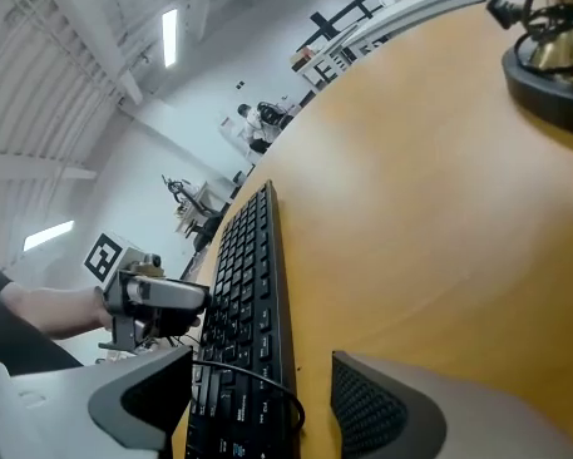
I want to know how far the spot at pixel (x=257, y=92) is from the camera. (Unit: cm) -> In camera coordinates, the spot at pixel (x=257, y=92) has a depth of 386.6cm.
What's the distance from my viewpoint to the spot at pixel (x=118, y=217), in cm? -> The spot at pixel (x=118, y=217) has a depth from the camera of 302.0cm.
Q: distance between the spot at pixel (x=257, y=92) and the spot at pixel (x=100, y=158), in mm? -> From the spot at pixel (x=257, y=92) to the spot at pixel (x=100, y=158) it is 3558mm.
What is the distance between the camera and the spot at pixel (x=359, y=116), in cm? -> The distance from the camera to the spot at pixel (x=359, y=116) is 26.6cm.
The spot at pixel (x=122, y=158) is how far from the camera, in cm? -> From where the picture was taken, the spot at pixel (x=122, y=158) is about 286.2cm away.
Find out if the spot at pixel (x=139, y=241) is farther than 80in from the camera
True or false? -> true
